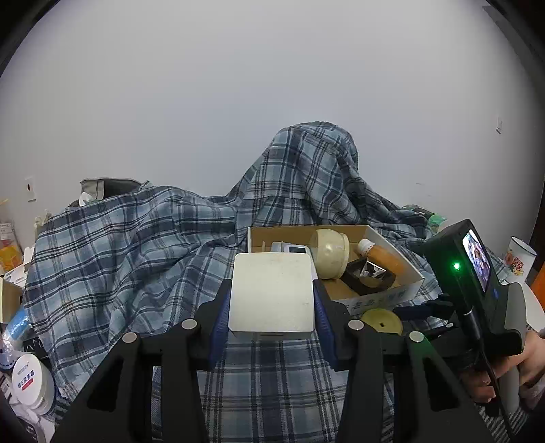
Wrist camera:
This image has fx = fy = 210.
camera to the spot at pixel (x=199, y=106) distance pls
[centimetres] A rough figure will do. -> 40cm
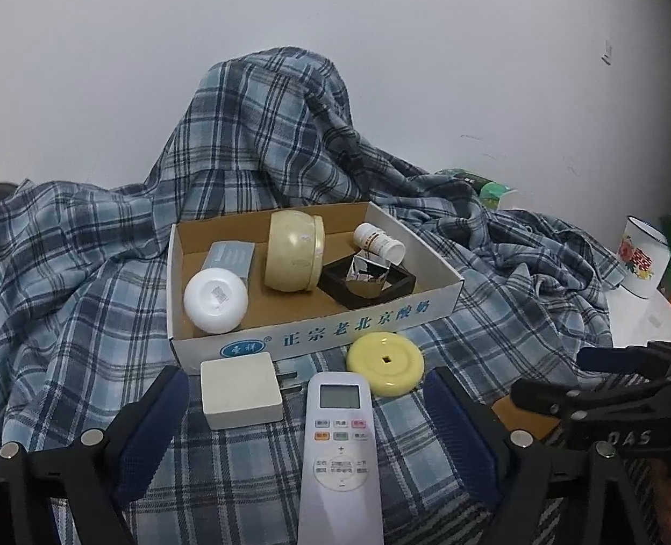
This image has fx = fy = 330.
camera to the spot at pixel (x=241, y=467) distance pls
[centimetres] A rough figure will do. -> 16cm
